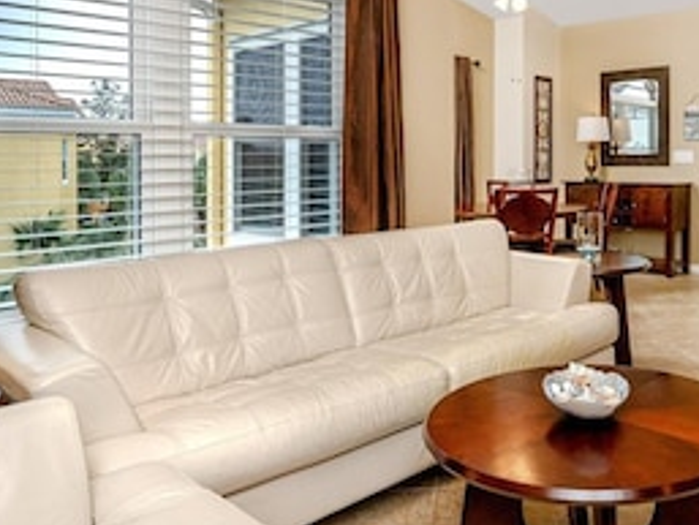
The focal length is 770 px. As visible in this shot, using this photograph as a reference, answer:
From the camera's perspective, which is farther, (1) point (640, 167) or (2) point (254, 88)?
(1) point (640, 167)

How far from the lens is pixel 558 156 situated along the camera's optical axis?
764cm

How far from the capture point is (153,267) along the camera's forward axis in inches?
104

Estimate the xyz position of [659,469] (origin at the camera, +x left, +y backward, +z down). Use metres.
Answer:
(-0.66, -1.53, 0.44)

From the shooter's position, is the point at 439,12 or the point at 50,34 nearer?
the point at 50,34

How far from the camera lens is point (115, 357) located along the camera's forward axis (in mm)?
2417

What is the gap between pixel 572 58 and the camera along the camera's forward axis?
7.57 m

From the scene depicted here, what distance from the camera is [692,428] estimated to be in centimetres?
173

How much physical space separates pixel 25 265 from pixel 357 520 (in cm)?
147

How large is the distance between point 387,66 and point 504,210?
1.83 metres

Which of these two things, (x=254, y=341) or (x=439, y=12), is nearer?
(x=254, y=341)

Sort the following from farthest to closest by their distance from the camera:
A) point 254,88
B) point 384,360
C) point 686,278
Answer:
point 686,278 → point 254,88 → point 384,360

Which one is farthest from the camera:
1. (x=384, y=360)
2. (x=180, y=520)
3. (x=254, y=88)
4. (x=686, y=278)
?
(x=686, y=278)

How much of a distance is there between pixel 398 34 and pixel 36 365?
7.78 feet

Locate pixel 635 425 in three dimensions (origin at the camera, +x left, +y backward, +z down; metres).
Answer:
(-0.70, -1.79, 0.40)

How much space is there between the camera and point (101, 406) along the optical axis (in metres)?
2.02

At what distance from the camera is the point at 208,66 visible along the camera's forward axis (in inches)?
131

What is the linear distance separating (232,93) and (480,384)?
1.83 m

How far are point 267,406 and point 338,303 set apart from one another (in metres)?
0.78

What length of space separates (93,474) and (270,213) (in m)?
1.95

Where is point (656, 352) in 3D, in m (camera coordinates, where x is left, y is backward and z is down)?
(-1.78, -4.17, 0.52)

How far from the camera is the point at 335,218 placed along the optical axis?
380 centimetres

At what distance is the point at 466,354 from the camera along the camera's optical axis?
2645 millimetres
